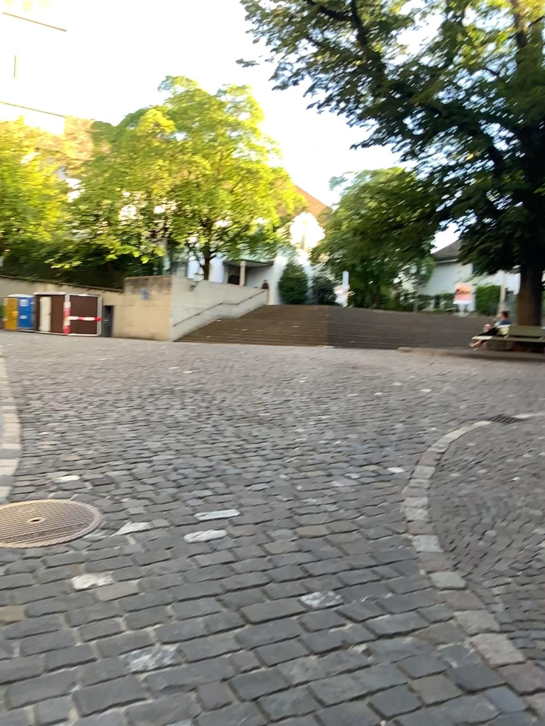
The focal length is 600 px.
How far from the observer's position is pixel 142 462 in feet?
15.0

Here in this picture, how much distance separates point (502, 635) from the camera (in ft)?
8.13

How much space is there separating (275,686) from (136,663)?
1.66ft

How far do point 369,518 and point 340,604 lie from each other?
3.58 feet

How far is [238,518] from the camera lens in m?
3.56

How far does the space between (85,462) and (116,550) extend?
1.59 metres

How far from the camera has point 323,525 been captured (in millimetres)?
3578

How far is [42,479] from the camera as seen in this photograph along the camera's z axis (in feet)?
13.5

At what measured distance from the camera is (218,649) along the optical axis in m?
2.28

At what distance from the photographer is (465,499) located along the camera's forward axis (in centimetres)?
408

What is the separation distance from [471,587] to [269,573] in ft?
3.18

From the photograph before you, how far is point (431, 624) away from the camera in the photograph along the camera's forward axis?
2561 millimetres

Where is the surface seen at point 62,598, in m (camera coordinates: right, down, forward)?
(-0.89, 1.04, 2.58)

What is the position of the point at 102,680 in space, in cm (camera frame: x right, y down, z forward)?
(-58, 111, 206)

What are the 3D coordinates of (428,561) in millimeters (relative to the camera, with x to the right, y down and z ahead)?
(823, 1082, 3156)

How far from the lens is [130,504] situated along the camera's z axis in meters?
3.70
